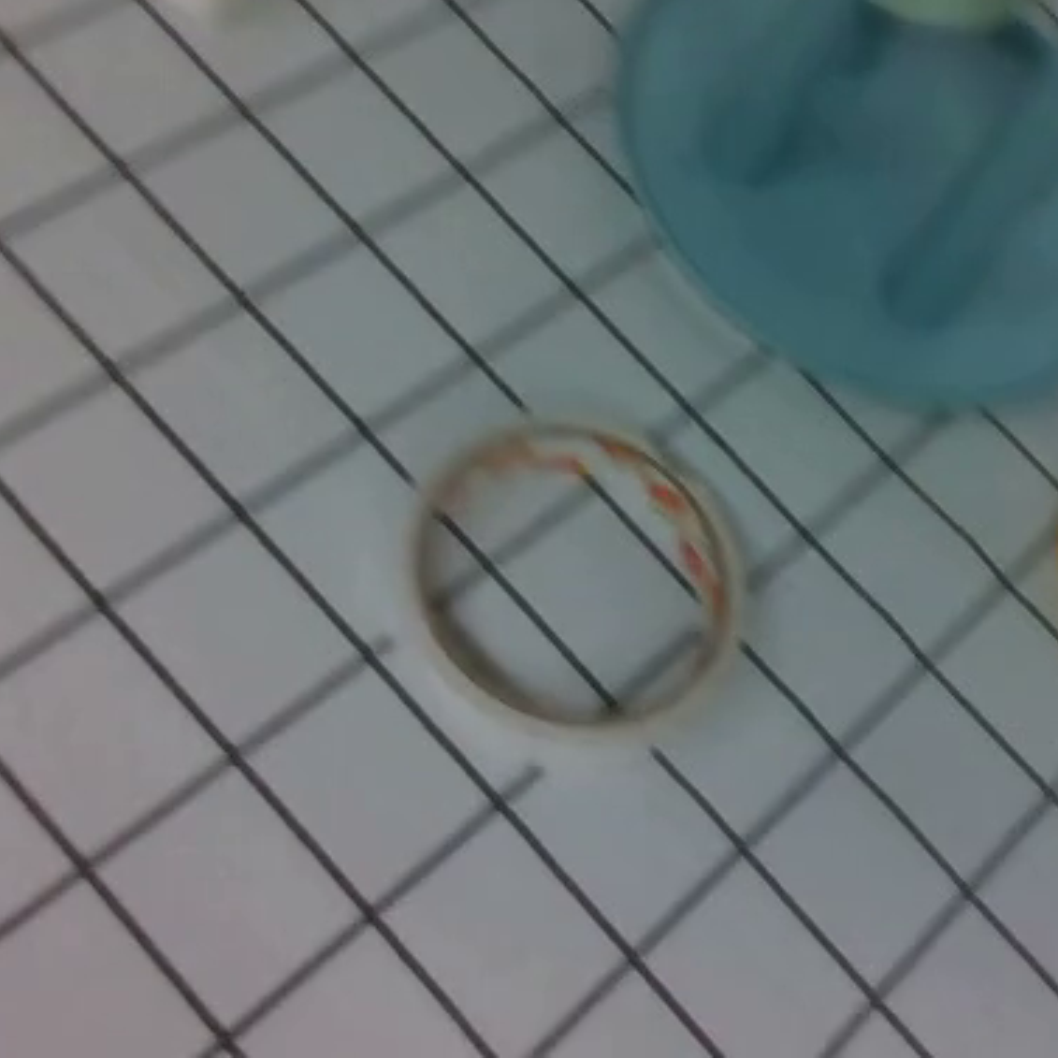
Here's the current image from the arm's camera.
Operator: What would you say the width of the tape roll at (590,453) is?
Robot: 8.5 cm
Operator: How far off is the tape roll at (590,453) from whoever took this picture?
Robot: 46.3 cm
